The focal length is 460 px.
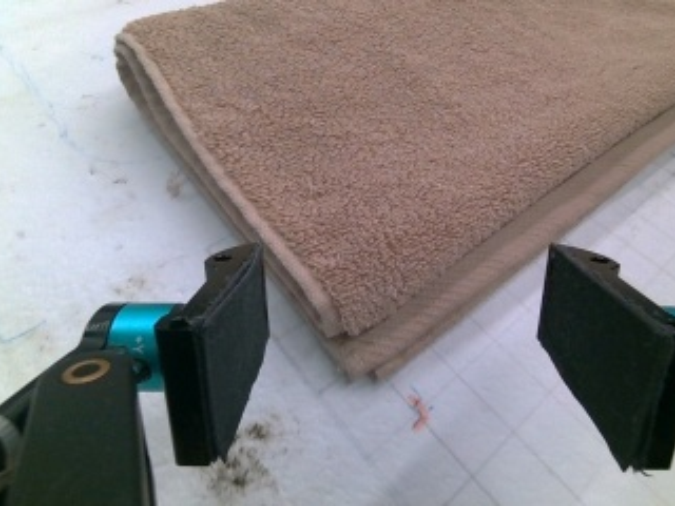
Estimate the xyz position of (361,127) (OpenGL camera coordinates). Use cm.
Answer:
(1.0, 5.2, -19.1)

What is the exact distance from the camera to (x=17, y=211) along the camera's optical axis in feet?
0.607

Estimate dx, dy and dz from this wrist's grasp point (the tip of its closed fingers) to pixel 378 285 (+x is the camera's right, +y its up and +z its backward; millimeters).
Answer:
(-2, -3, -31)

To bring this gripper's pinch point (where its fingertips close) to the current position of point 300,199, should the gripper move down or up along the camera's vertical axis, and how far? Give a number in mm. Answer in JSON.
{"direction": "up", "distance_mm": 27}

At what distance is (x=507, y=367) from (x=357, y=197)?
79 mm

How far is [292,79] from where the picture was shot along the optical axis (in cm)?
20.6

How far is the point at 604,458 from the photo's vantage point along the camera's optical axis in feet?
0.442

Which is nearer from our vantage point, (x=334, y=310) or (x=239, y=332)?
(x=239, y=332)

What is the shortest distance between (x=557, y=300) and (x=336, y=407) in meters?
0.076

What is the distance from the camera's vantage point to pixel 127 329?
0.261 ft

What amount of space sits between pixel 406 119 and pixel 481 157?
3.7cm

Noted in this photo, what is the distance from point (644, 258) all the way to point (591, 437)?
0.085m

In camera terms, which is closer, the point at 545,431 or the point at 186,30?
the point at 545,431

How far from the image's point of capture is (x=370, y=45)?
0.746 ft

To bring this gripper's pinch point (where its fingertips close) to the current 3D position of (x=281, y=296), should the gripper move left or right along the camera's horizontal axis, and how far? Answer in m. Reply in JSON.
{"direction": "left", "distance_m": 0.035}

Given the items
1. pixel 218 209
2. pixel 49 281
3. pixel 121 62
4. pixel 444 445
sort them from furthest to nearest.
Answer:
pixel 121 62 > pixel 218 209 > pixel 49 281 > pixel 444 445

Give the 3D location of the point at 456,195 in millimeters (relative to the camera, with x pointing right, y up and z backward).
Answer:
(44, 22, -168)

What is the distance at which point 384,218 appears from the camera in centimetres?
15.9

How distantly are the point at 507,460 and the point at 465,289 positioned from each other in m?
0.056

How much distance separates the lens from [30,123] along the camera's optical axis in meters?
0.216

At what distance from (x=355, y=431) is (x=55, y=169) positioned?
16.5cm

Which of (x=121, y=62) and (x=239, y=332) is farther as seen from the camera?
(x=121, y=62)

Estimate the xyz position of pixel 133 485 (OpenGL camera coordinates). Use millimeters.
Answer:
(-21, -24, -48)

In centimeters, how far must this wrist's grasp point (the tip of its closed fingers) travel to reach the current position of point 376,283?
3.1

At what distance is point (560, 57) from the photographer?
232 mm

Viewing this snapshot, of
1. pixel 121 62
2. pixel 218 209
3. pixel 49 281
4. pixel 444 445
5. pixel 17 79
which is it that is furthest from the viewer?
pixel 17 79

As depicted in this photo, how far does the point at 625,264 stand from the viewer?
17.9cm
